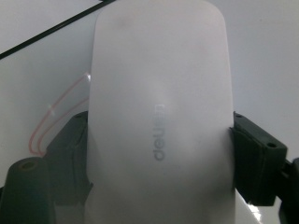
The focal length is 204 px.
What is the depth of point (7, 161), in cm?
11.6
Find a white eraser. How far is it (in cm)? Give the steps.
Pixel: (161, 116)
Edge pixels: (89, 112), (232, 112)
Span in pixels = 232 − 89 = 143 px
Real span ≈ 5.7 cm
Depth = focal length × real span / span in pixels = 204 × 5.7 / 143 = 8.1 cm
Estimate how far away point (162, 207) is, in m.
0.07
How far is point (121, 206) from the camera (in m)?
0.08
